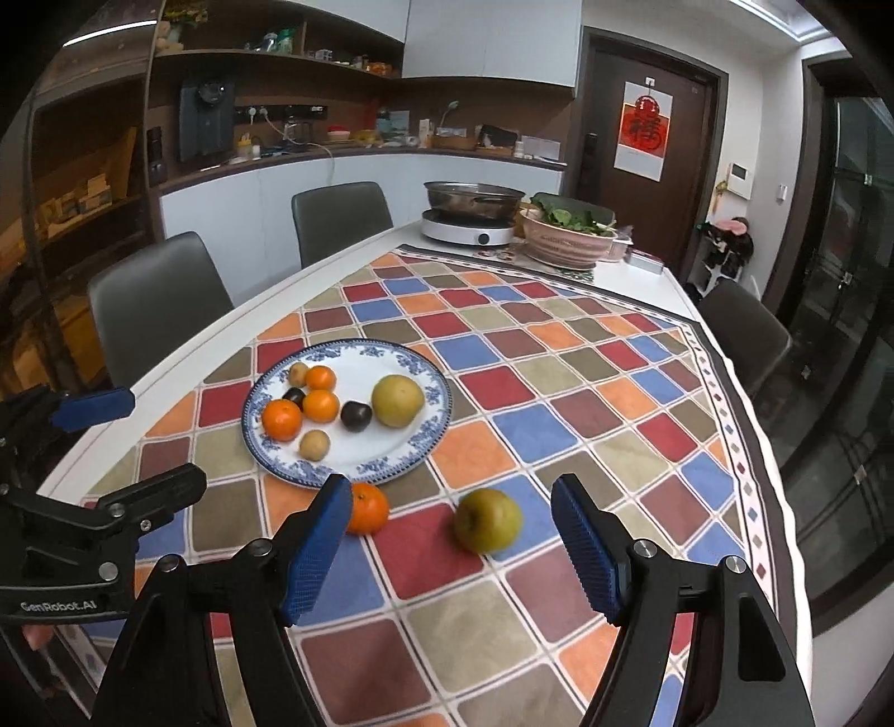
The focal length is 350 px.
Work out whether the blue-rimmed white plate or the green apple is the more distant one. blue-rimmed white plate
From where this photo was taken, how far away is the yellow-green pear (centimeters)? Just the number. 30.0
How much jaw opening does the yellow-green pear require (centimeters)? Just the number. 4.8
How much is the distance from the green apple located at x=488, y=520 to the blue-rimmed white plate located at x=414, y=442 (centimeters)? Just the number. 11.1
